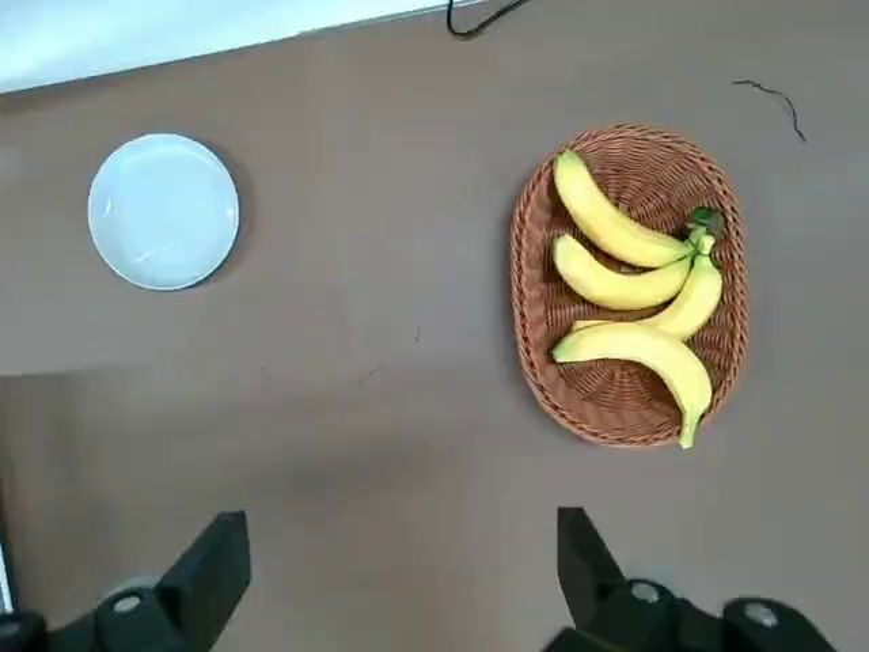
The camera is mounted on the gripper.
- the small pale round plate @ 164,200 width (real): 0.188 meters
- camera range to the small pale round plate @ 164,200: 0.642 meters
